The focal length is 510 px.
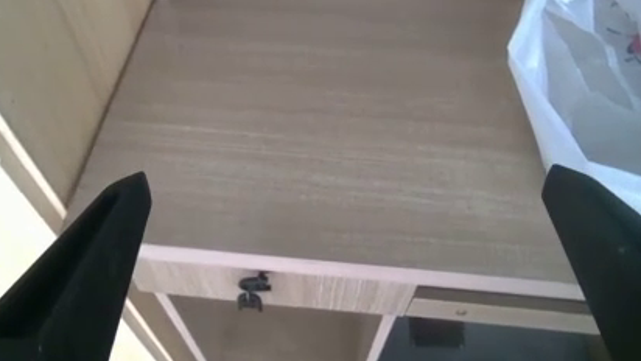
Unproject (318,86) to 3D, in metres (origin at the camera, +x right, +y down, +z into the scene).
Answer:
(-0.002, -0.095, 0.523)

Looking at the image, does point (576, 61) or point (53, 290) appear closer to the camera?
point (53, 290)

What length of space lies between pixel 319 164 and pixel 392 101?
4.28 inches

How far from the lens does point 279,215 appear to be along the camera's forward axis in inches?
16.94

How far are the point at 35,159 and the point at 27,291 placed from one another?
1.108 ft

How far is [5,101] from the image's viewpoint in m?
0.337

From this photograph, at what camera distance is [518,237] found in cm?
43.2

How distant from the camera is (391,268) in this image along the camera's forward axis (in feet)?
1.337

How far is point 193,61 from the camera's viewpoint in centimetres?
53.4

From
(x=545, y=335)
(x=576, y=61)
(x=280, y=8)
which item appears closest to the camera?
(x=576, y=61)

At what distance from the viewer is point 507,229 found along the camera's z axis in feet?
1.433

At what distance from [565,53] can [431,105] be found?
0.148m

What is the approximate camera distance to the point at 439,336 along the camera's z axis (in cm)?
109.5

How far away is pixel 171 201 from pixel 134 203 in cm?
32.5

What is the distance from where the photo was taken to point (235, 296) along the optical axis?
503 mm

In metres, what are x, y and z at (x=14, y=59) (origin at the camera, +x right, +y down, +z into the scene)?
(-0.212, -0.084, 0.345)

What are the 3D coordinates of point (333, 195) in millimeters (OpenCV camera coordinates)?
(12, 14, 446)

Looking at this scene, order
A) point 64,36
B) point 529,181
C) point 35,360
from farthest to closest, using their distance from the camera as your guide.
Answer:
1. point 529,181
2. point 64,36
3. point 35,360

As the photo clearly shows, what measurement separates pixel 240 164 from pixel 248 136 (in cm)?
3.3

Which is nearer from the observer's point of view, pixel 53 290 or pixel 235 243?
pixel 53 290

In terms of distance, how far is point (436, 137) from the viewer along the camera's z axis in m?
0.493

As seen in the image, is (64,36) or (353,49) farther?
(353,49)

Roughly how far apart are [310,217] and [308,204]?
1.3cm
